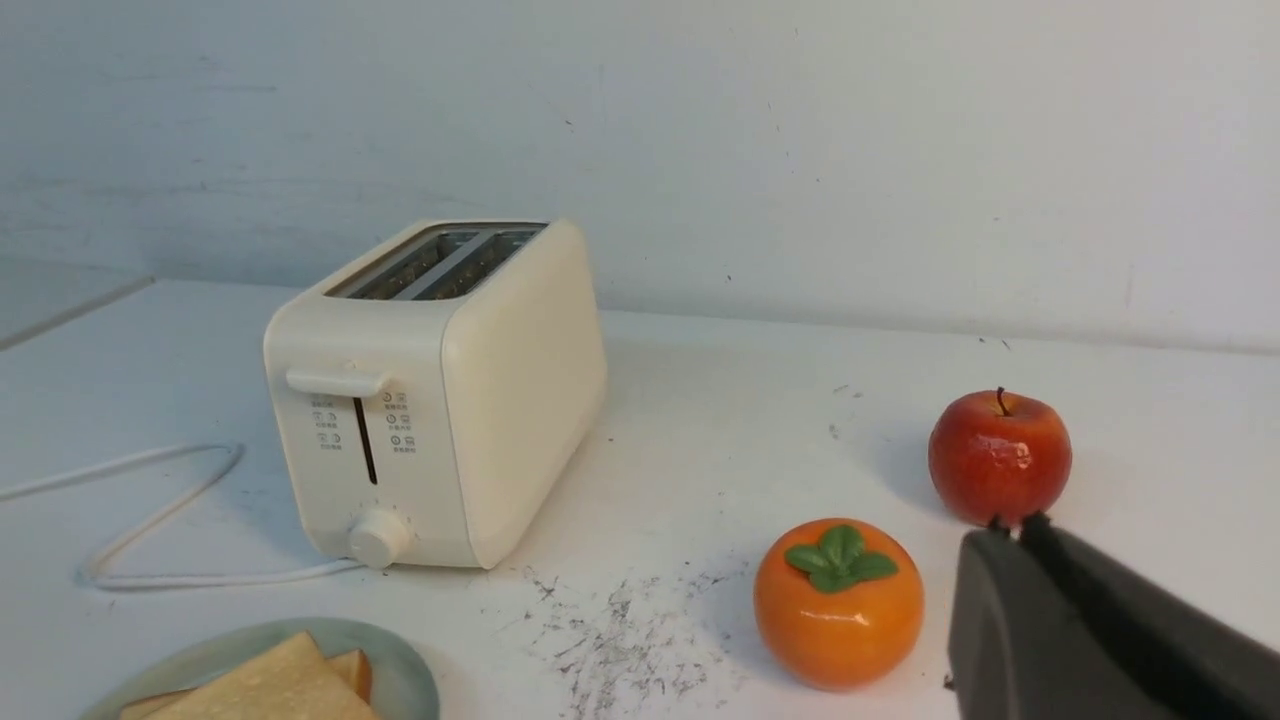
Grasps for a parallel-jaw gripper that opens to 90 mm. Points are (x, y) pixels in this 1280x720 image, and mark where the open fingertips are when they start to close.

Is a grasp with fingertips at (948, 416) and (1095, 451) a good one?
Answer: No

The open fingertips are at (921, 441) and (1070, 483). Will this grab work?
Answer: Yes

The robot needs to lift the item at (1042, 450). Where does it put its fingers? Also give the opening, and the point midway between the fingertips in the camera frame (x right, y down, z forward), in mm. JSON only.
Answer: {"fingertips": [[918, 451], [1081, 465]], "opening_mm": 90, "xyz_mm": [200, 49, 539]}

